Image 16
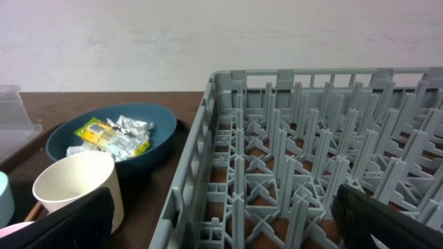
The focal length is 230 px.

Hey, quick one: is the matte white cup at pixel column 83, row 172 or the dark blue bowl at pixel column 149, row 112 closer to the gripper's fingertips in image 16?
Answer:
the matte white cup
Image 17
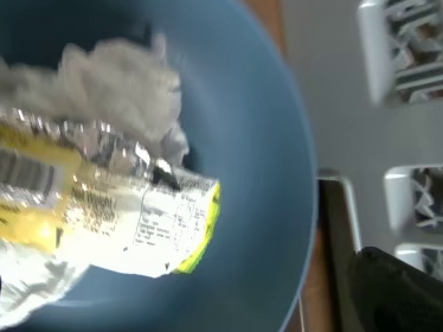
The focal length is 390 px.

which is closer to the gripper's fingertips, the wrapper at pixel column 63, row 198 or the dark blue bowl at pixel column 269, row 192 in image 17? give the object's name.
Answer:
the wrapper
